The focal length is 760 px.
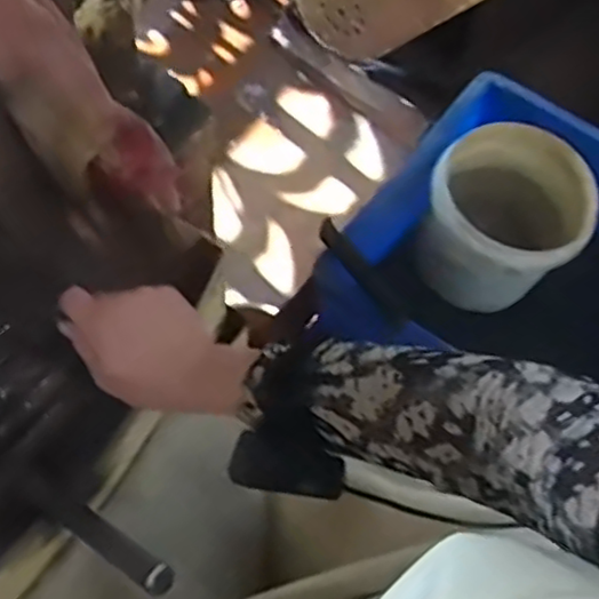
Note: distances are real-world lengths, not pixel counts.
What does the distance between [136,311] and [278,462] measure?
14.8cm

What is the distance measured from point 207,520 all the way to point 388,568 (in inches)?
6.95

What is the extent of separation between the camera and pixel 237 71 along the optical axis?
190.6cm

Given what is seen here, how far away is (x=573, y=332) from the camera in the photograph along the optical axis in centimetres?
94.1

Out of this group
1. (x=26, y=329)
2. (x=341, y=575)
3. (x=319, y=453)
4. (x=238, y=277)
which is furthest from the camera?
(x=238, y=277)

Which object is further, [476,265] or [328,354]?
[476,265]

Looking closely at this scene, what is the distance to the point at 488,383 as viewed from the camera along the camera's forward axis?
417 mm

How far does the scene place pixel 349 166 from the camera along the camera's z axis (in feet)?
5.851

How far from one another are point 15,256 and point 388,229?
0.423 metres

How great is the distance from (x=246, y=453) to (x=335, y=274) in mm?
278

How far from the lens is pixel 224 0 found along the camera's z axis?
79.29 inches

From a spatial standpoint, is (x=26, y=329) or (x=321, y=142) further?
(x=321, y=142)

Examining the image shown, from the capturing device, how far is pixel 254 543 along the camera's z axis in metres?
0.679

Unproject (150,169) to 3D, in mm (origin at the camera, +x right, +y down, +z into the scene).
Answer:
(-129, -112, 647)

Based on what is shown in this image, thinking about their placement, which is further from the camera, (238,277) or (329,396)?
(238,277)

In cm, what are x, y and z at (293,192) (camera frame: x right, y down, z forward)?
(-1.4, -24.3, 171.6)

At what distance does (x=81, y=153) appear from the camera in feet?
2.070

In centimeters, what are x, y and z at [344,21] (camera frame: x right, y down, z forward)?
(9.9, -61.0, 164.7)

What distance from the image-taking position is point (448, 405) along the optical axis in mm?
425

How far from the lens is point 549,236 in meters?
0.869

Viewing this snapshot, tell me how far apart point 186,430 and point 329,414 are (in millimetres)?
232

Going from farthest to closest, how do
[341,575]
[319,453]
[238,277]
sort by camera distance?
[238,277] → [341,575] → [319,453]

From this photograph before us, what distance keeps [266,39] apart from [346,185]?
49.9 centimetres
